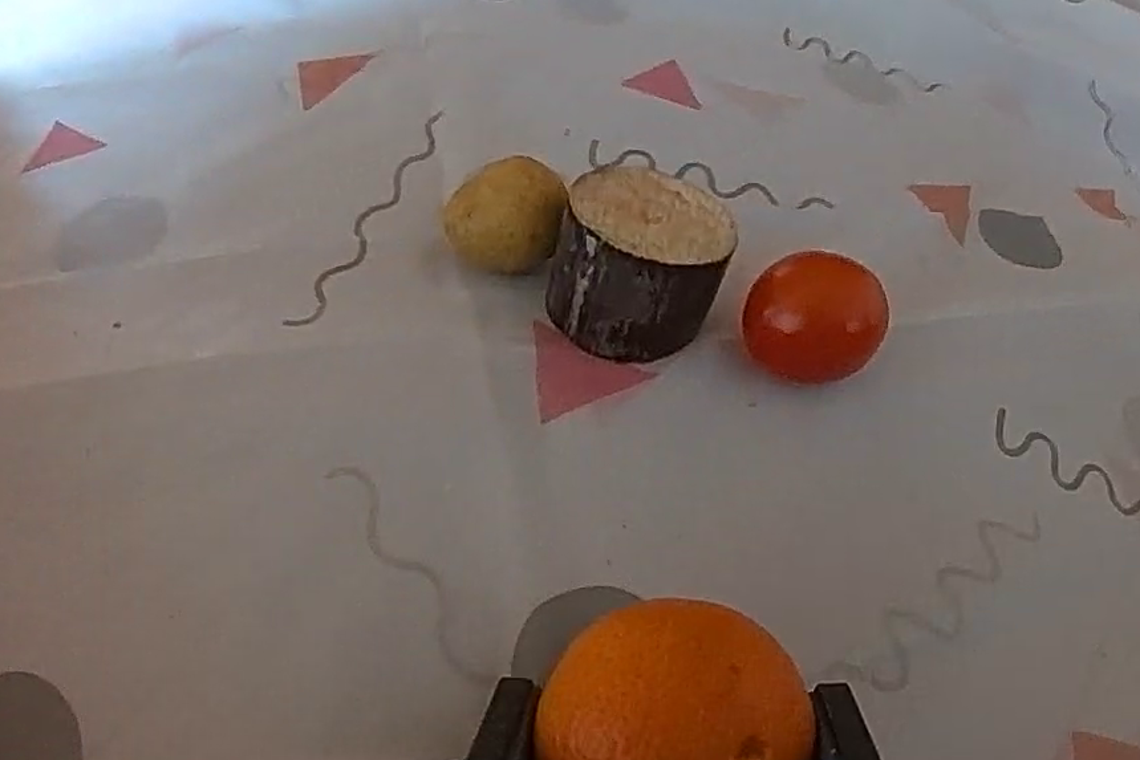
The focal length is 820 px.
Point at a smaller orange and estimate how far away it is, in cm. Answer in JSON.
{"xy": [672, 719], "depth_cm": 9.6}
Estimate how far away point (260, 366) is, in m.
0.146
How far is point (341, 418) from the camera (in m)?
0.144
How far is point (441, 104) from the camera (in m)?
0.205
